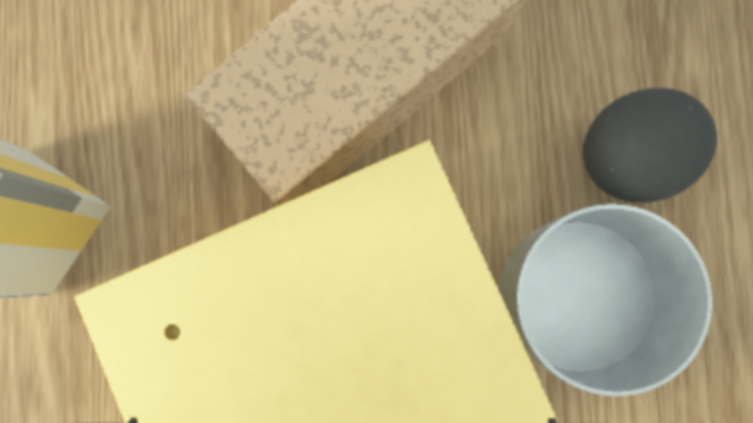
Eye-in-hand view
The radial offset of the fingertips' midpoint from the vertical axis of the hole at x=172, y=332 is 6 cm.
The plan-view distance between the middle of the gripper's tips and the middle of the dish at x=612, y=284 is 9 cm.
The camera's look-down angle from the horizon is 82 degrees.
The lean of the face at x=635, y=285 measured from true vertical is 90 degrees.
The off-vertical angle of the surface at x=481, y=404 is 90 degrees.
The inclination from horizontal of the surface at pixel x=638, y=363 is 85 degrees.
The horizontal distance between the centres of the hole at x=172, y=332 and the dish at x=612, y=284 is 14 cm.
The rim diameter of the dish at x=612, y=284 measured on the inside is 6 cm.
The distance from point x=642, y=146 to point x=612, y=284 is 6 cm.
